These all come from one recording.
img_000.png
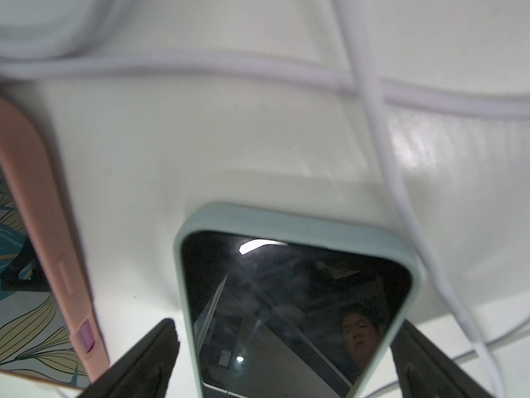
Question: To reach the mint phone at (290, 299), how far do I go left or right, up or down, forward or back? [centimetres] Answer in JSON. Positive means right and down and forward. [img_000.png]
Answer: {"right_cm": 0.2, "down_cm": -2.6, "forward_cm": -0.8}

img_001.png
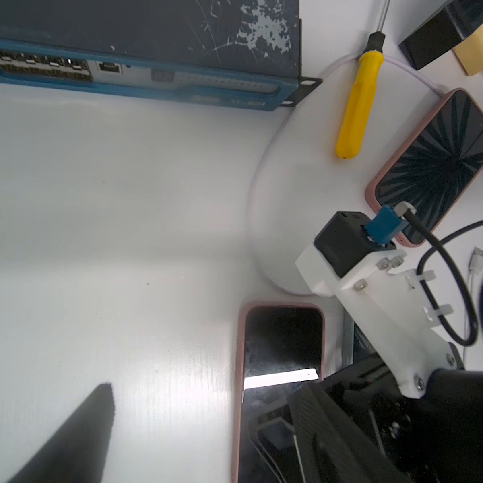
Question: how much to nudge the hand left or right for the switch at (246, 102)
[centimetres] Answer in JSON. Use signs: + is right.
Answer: {"right_cm": 3.4}

